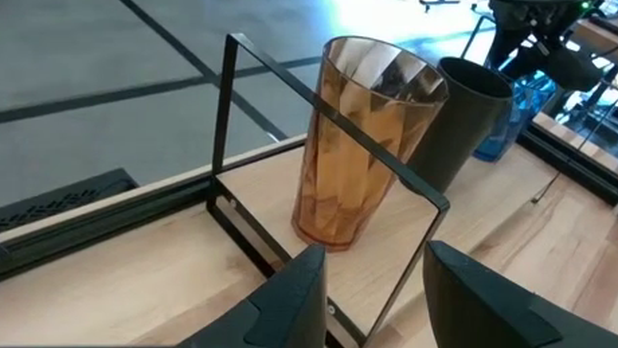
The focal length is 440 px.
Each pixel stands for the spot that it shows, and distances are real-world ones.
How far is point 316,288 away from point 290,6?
3.319m

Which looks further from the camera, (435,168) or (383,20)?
(383,20)

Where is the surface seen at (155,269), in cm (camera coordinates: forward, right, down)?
(35.9, -12.5, 7.8)

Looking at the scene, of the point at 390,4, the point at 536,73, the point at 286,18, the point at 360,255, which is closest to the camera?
the point at 360,255

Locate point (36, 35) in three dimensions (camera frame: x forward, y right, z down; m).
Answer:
(2.034, -1.223, -0.622)

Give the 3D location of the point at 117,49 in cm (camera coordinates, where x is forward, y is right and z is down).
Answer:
(212.8, -90.6, -59.2)

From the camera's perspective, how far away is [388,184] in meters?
0.315

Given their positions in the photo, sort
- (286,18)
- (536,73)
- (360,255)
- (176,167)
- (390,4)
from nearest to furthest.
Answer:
(360,255), (536,73), (176,167), (286,18), (390,4)

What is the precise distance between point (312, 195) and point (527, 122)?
0.344 metres

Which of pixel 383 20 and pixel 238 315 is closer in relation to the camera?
pixel 238 315

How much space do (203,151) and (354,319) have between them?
4.863 ft

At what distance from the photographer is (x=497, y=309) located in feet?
0.219

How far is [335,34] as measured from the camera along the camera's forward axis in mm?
2999

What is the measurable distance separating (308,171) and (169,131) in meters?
1.559

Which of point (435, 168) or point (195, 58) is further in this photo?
point (195, 58)

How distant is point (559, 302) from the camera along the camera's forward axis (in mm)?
444

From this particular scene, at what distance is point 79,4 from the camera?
235.8cm

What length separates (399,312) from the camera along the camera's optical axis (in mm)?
369

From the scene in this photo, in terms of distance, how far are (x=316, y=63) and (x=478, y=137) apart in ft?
7.391

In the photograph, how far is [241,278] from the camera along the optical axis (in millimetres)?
372

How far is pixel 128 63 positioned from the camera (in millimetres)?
2052

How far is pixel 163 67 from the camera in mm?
2098

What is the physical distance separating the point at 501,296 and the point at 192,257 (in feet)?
1.102
